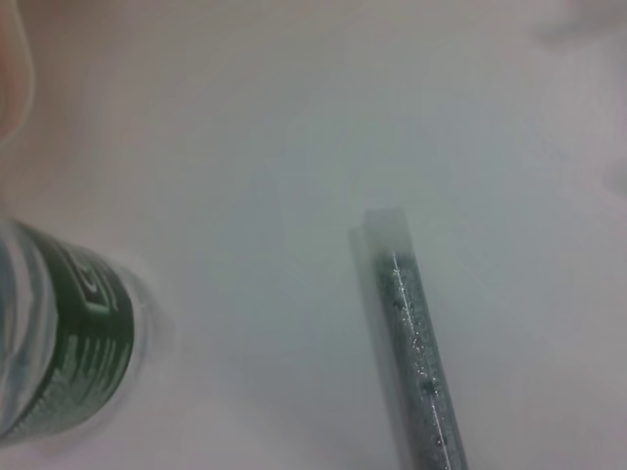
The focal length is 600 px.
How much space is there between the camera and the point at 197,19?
0.233m

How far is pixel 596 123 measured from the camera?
21.8 centimetres

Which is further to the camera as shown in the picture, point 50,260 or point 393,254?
point 393,254

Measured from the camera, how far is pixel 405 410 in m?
0.201

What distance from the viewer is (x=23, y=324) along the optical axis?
0.394ft

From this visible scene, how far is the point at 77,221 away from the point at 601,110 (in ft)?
0.637

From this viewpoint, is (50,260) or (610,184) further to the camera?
(610,184)

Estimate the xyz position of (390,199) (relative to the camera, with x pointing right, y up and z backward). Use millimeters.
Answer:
(30, 14, -215)

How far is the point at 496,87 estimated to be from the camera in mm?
222

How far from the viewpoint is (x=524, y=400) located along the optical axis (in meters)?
0.200

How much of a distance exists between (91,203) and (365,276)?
0.339ft

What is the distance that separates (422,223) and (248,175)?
0.215 feet

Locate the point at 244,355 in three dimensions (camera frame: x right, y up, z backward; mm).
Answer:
(-22, -41, -207)

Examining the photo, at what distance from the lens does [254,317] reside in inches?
8.23

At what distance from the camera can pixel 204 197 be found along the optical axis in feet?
0.716

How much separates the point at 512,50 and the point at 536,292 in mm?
91

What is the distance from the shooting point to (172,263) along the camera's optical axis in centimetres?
21.4

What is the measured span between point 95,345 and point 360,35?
0.487 ft

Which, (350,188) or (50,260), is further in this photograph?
(350,188)

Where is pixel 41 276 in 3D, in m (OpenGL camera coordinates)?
(-0.057, -0.008, -0.130)

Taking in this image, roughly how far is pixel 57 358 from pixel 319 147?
0.121 metres
